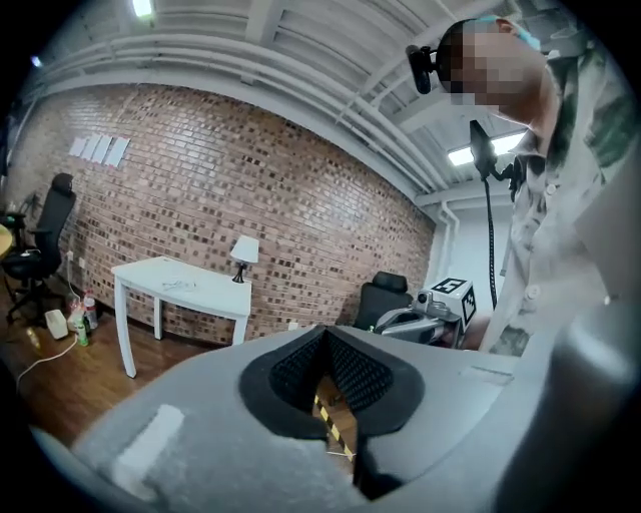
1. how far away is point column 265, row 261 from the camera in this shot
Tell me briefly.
About 1.24m.
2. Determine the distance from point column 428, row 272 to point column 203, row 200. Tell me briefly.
About 3.17m.
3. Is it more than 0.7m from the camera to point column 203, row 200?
yes
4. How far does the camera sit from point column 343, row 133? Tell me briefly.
1.44m from the camera.
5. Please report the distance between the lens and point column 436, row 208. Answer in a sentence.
It's roughly 1.98m from the lens.
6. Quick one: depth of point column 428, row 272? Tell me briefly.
Somewhere near 2.30m.
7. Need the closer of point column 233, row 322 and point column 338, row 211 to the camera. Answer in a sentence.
Point column 233, row 322 is closer.
